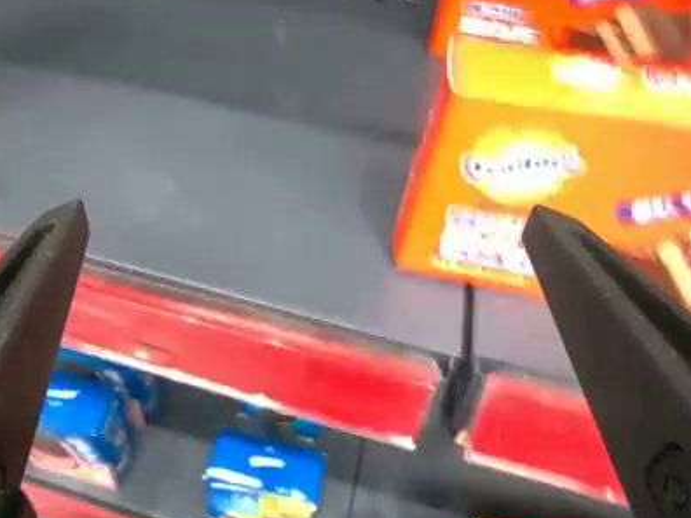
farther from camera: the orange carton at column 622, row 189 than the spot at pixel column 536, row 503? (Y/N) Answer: N
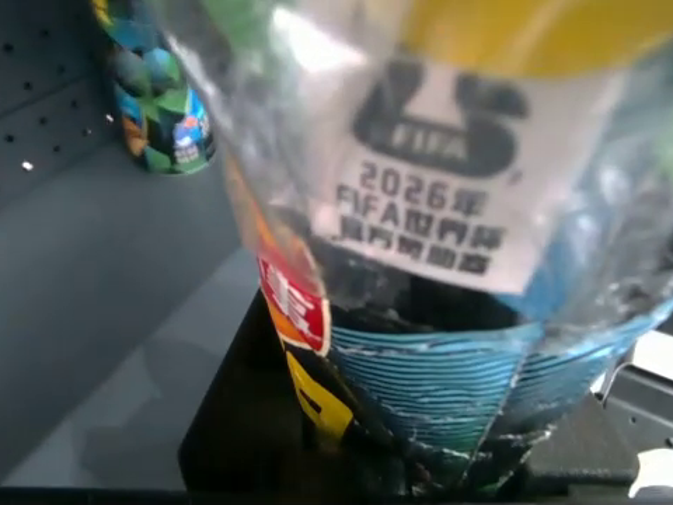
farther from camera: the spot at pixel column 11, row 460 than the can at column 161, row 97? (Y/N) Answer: N
